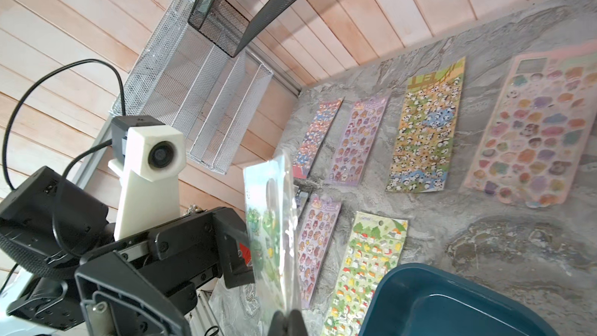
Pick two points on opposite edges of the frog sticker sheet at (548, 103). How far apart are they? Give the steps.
Real size ≈ 19.5 cm
Edges: (509, 203), (572, 46)
Size in pixels = √((572 - 509)² + (203 - 46)²) = 169 px
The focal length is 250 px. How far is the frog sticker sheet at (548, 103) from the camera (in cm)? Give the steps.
Depth = focal length × real size / size in pixels = 250 × 19.5 / 169 = 28.8 cm
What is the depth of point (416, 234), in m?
0.365
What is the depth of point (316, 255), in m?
0.504
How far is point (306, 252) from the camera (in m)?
0.533
